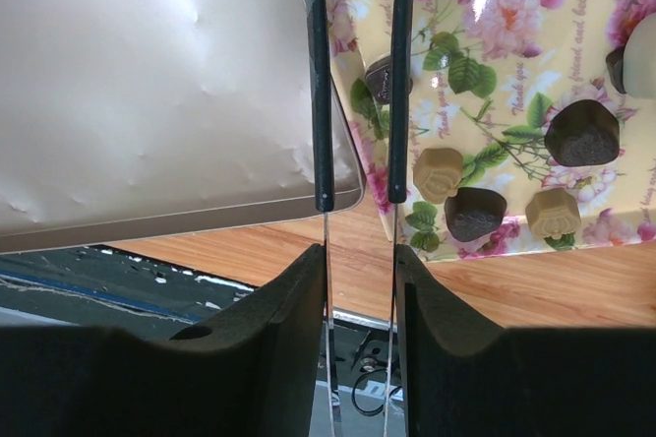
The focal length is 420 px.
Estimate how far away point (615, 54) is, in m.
0.173
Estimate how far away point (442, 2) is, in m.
0.168
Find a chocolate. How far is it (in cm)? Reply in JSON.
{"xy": [582, 134], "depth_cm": 18.4}
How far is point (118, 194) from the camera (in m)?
0.259
